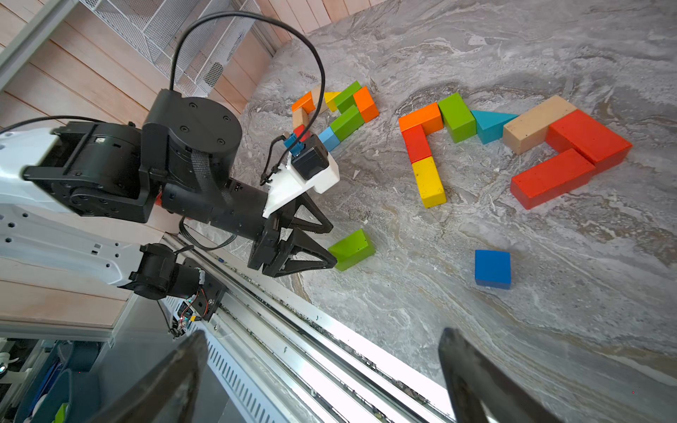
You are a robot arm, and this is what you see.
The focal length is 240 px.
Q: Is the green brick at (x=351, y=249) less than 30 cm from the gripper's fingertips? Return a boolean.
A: True
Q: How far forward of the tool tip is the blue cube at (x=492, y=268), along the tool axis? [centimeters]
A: 13.2 cm
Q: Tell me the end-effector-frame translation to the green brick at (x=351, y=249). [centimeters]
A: Right by 3.6 cm, down by 11.4 cm, forward by 21.9 cm
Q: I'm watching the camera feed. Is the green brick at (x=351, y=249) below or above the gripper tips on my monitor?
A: Above
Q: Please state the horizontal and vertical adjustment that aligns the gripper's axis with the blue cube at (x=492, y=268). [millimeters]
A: Right by 173 mm, down by 73 mm
